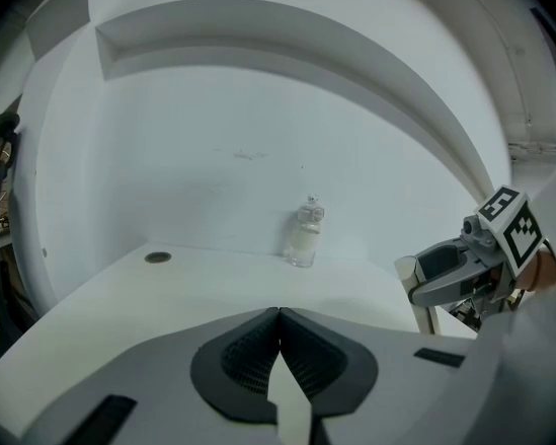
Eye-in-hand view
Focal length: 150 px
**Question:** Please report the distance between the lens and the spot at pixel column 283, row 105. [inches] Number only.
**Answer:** 14.5

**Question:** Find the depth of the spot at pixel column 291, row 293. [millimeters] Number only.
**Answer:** 285

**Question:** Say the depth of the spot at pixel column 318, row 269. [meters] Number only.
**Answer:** 0.413

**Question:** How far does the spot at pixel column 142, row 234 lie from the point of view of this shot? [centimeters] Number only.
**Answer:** 37.0

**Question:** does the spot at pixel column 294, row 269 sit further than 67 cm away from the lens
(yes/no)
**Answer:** no

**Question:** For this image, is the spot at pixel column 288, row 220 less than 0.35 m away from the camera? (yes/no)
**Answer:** no

